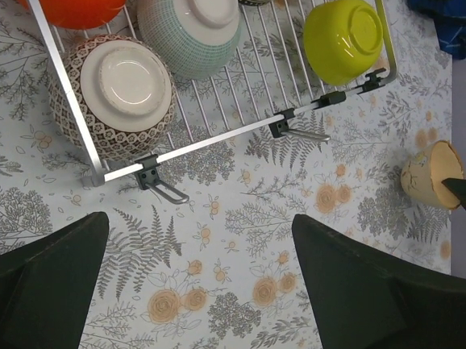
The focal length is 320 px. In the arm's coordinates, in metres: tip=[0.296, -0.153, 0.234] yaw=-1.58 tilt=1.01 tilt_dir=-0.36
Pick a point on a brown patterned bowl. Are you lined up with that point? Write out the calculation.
Brown patterned bowl: at (123, 86)
Where the gripper would land if it went straight down: (104, 206)
Offset right in the image ≈ -0.010 m (measured parallel to the ground, though from here the point appears right of the landing spot)
Offset up in the image ≈ 0.095 m
Image right, in the arm's axes = (cos(yaw), sin(yaw)) = (cos(-1.58), sin(-1.58)) = (-0.009, -1.000)
Image up, in the arm's axes = (-sin(yaw), cos(yaw)) = (1.000, -0.009)
Move = offset right × image right + offset up × image up = -0.010 × (-0.009, -1.000) + 0.095 × (1.000, -0.009) = (0.095, 0.009) m
Goal = tip + move = (0.296, -0.153) + (0.095, 0.009) = (0.391, -0.144) m
Distance to move = √(0.095² + 0.009²) = 0.095 m
Lined up (within 0.02 m)? 0.095 ≥ 0.02, so no
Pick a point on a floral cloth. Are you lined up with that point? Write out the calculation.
Floral cloth: at (201, 292)
Where the gripper would land if it went straight down: (104, 206)
Offset right in the image ≈ 0.119 m
Offset up in the image ≈ -0.106 m
Image right, in the arm's axes = (cos(yaw), sin(yaw)) = (cos(-1.58), sin(-1.58)) = (-0.009, -1.000)
Image up, in the arm's axes = (-sin(yaw), cos(yaw)) = (1.000, -0.009)
Move = offset right × image right + offset up × image up = 0.119 × (-0.009, -1.000) + (-0.106) × (1.000, -0.009) = (-0.107, -0.118) m
Goal = tip + move = (0.296, -0.153) + (-0.107, -0.118) = (0.189, -0.271) m
Distance to move = √((-0.107)² + (-0.118)²) = 0.159 m
Lined up (within 0.02 m)? 0.159 ≥ 0.02, so no
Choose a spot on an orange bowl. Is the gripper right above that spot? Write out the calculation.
Orange bowl: at (72, 6)
Where the gripper would land if it went straight down: (104, 206)
Offset right in the image ≈ -0.047 m
Offset up in the image ≈ 0.165 m
Image right, in the arm's axes = (cos(yaw), sin(yaw)) = (cos(-1.58), sin(-1.58)) = (-0.009, -1.000)
Image up, in the arm's axes = (-sin(yaw), cos(yaw)) = (1.000, -0.009)
Move = offset right × image right + offset up × image up = -0.047 × (-0.009, -1.000) + 0.165 × (1.000, -0.009) = (0.165, 0.046) m
Goal = tip + move = (0.296, -0.153) + (0.165, 0.046) = (0.461, -0.107) m
Distance to move = √(0.165² + 0.046²) = 0.171 m
Lined up (within 0.02 m)? 0.171 ≥ 0.02, so no
